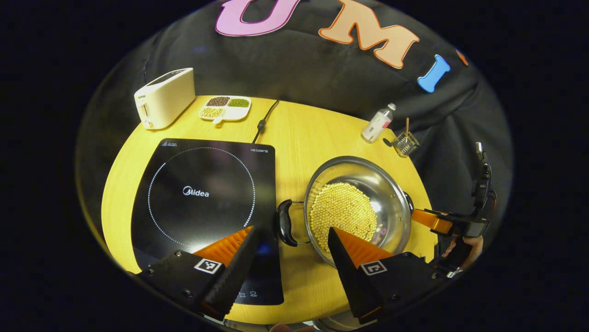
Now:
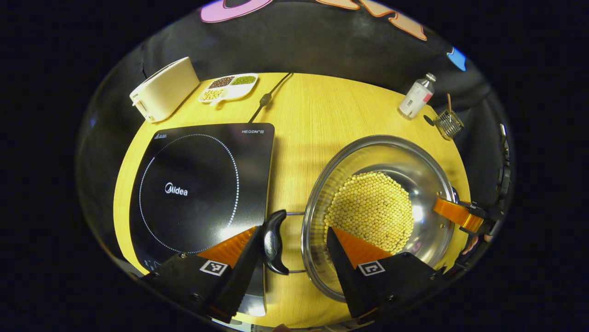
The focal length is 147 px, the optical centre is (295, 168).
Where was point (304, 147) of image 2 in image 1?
[292, 166]
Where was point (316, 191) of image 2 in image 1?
[309, 191]
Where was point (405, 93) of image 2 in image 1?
[368, 120]
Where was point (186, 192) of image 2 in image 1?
[207, 194]
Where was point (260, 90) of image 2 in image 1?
[253, 115]
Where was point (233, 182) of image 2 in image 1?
[249, 190]
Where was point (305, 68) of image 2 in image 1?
[291, 96]
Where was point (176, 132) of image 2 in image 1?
[186, 142]
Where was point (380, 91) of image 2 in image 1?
[348, 120]
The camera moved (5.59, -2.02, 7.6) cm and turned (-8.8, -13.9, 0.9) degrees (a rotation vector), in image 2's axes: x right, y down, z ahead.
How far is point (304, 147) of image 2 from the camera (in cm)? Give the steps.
Same point in image 1: (292, 166)
Lens distortion: small
Corrected for the turn = (292, 166) rotated by (8.8, 13.9, -0.9) degrees = (328, 142)
Disparity in x = 328 - 304 = 24 px
Pixels from centre = 328 - 295 = 33 px
Depth = (focal length × move right - pixels from centre × move ahead) / disparity = (147 × 5.59 - 33 × 7.6) / 24 = (821.73 - 250.8) / 24 = 570.93 / 24 = 23.8 cm
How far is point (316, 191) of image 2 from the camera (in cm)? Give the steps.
Same point in image 1: (309, 191)
Lens distortion: small
Corrected for the turn = (309, 191) rotated by (8.8, 13.9, -0.9) degrees = (346, 168)
Disparity in x = 346 - 316 = 30 px
Pixels from centre = 346 - 295 = 51 px
Depth = (focal length × move right - pixels from centre × move ahead) / disparity = (147 × 5.59 - 51 × 7.6) / 30 = (821.73 - 387.6) / 30 = 434.13 / 30 = 14.5 cm
